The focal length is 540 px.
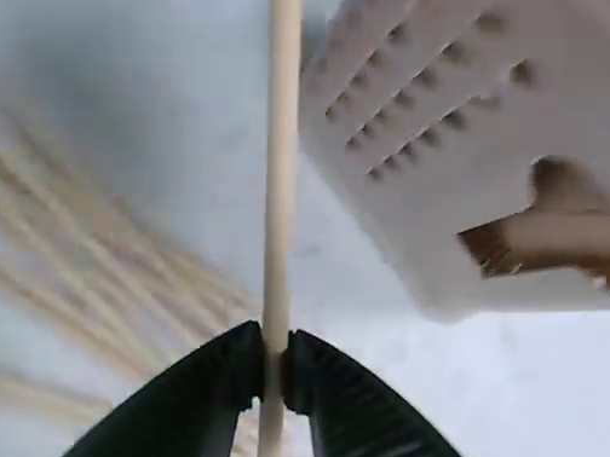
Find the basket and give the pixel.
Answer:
(468, 106)

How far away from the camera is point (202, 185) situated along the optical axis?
24.7 cm

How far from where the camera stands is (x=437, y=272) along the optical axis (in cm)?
24.4

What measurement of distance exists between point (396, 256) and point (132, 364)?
5.10 inches

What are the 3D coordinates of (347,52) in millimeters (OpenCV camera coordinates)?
(15, -60, 190)

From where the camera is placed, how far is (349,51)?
0.623 ft

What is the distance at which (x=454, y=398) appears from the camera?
0.27 meters

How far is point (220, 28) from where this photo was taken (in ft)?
0.84

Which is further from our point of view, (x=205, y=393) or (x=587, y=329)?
(x=587, y=329)

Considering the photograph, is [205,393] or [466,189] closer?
[205,393]

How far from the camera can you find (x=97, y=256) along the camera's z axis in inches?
9.05

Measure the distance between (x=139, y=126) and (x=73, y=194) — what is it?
0.135ft

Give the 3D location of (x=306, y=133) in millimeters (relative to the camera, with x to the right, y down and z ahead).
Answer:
(1, -43, 247)

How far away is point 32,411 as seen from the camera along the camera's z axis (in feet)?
0.71

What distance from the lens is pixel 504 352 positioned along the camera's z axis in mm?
283

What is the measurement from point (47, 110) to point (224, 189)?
8.0 centimetres

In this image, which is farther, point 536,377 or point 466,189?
point 536,377

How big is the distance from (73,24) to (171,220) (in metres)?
0.09
